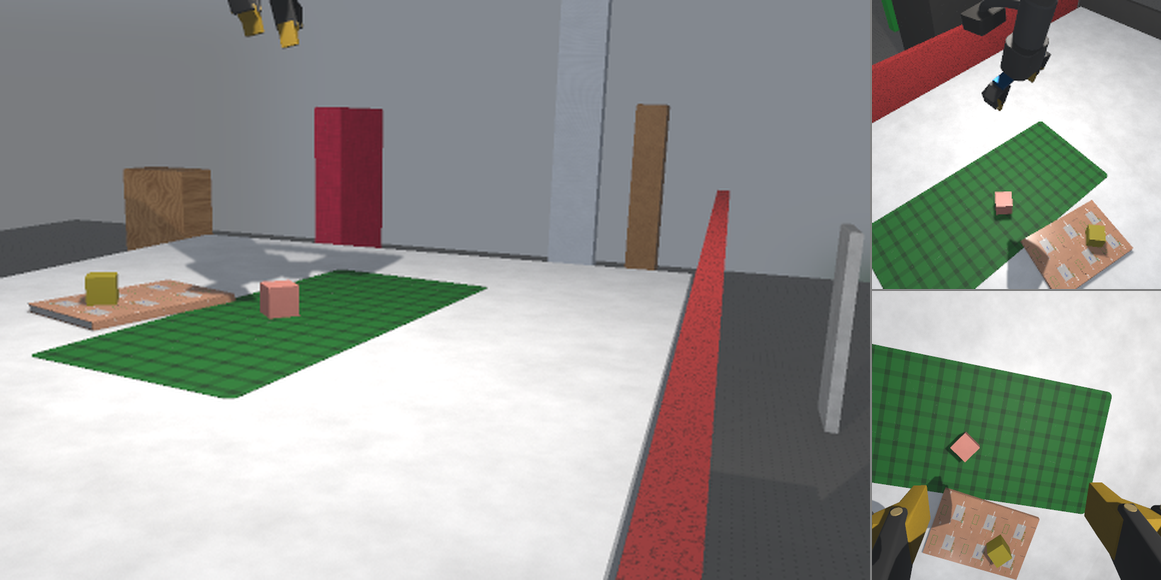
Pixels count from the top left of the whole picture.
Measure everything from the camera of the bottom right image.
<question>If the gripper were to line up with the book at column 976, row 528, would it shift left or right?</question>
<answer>left</answer>
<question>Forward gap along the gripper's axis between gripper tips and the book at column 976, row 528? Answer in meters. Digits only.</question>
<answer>0.271</answer>
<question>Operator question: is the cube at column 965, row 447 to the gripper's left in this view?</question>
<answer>Yes.</answer>
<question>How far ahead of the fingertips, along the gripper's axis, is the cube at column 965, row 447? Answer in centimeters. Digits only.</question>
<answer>28.1</answer>
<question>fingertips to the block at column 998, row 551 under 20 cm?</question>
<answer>No.</answer>
